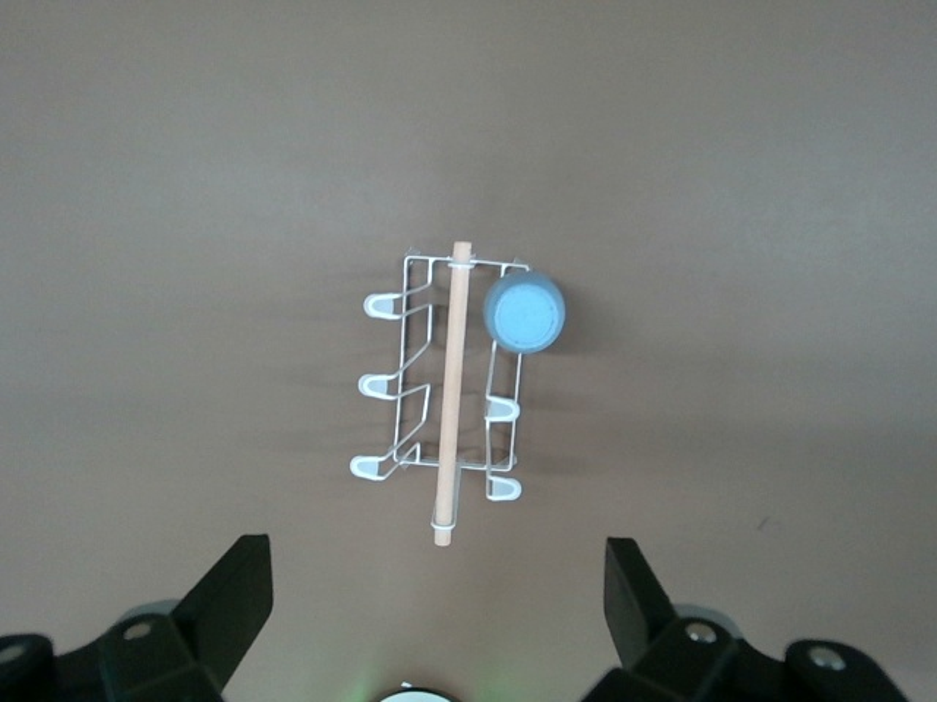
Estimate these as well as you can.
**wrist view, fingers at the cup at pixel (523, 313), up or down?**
Up

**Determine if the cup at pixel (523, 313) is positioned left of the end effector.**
No

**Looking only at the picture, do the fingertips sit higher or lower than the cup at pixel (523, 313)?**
Lower

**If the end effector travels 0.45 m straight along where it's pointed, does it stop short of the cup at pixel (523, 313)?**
No

